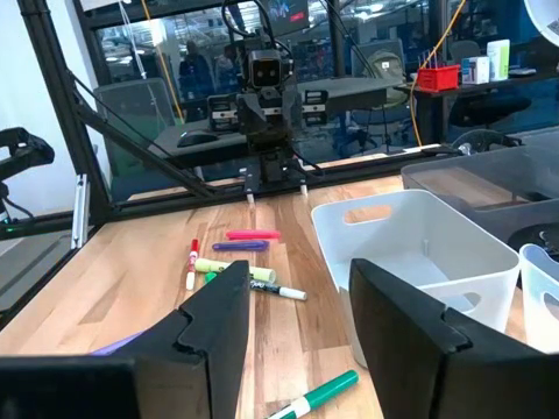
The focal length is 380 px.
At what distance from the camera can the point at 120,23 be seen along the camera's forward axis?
3425 mm

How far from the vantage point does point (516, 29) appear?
3.003 meters

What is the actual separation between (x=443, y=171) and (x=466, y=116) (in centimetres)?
316.9

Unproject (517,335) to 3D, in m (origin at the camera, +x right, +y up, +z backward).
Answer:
(0.202, -0.107, -0.324)

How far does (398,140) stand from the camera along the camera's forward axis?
10.363 feet

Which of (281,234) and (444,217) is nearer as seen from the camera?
(444,217)

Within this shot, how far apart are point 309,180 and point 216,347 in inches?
28.05

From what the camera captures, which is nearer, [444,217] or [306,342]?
[306,342]

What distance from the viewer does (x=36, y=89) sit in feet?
10.272

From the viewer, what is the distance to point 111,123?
2.367 ft

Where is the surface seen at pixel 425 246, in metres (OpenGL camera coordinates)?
(0.171, -0.043, -0.447)

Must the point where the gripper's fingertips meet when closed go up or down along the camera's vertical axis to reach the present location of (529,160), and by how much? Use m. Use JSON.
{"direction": "up", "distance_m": 0.089}

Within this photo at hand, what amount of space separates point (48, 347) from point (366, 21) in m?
3.731

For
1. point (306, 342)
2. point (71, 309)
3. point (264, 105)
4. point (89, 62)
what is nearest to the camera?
point (306, 342)

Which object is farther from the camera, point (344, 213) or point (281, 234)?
point (281, 234)

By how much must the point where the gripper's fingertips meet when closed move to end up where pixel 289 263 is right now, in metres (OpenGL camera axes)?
(0.006, -0.053, -0.390)

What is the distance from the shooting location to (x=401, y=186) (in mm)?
700

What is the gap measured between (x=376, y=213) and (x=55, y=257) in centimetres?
54.3

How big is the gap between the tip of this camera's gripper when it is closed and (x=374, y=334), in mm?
29

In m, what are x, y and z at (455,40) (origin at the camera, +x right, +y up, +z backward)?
(1.178, 1.133, -2.544)

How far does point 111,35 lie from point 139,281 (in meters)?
3.685

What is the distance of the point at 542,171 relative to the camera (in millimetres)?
532

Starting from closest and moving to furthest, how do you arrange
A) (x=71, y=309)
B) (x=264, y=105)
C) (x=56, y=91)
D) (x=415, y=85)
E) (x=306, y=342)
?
(x=306, y=342) < (x=71, y=309) < (x=264, y=105) < (x=56, y=91) < (x=415, y=85)

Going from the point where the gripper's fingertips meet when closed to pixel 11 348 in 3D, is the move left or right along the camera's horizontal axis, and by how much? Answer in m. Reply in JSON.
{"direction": "left", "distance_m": 0.309}

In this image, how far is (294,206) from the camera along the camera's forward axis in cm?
69.1

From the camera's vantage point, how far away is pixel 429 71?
232.3 centimetres

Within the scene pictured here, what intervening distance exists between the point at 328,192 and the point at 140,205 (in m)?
0.401
